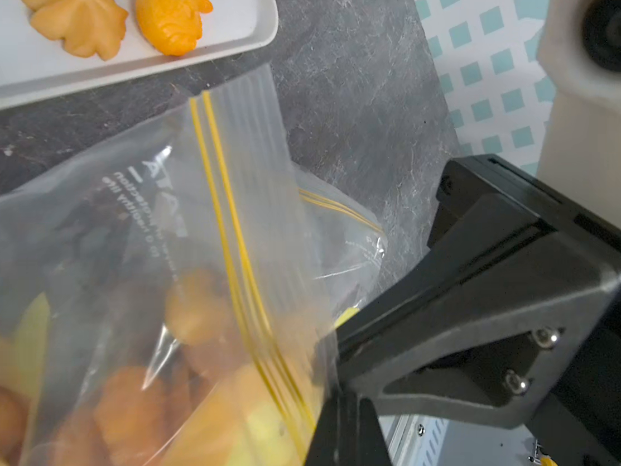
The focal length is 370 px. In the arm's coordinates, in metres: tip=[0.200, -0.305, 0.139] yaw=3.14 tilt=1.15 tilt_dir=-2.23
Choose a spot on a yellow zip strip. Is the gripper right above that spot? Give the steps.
Yellow zip strip: pixel (285, 370)
Spot straight below the gripper: (305, 415)
Gap right in the picture ≈ -0.009 m
Gap up in the picture ≈ 0.011 m
Picture right, in the arm's axes = (cos(yaw), sin(yaw)) = (cos(3.14), sin(3.14)) = (-1.000, 0.002)
Picture up, in the arm's axes = (-sin(yaw), cos(yaw)) = (-0.002, -1.000)
Move = gap right × picture right + gap up × picture up = -0.009 × (-1.000, 0.002) + 0.011 × (-0.002, -1.000) = (0.009, -0.011) m
New position = tip + move = (0.200, -0.305) + (0.009, -0.011) = (0.209, -0.316) m
Distance to move = √(0.009² + (-0.011)²) = 0.014 m
Lined up (within 0.02 m)? 0.014 < 0.02, so yes
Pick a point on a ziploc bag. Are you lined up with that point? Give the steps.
Ziploc bag: pixel (21, 310)
Spot straight below the gripper: (305, 415)
Gap right in the picture ≈ -0.042 m
Gap up in the picture ≈ 0.029 m
Picture right, in the arm's axes = (cos(yaw), sin(yaw)) = (cos(3.14), sin(3.14)) = (-1.000, 0.002)
Picture up, in the arm's axes = (-sin(yaw), cos(yaw)) = (-0.002, -1.000)
Move = gap right × picture right + gap up × picture up = -0.042 × (-1.000, 0.002) + 0.029 × (-0.002, -1.000) = (0.042, -0.029) m
New position = tip + move = (0.200, -0.305) + (0.042, -0.029) = (0.242, -0.334) m
Distance to move = √(0.042² + (-0.029)²) = 0.051 m
Lined up (within 0.02 m)? 0.051 ≥ 0.02, so no
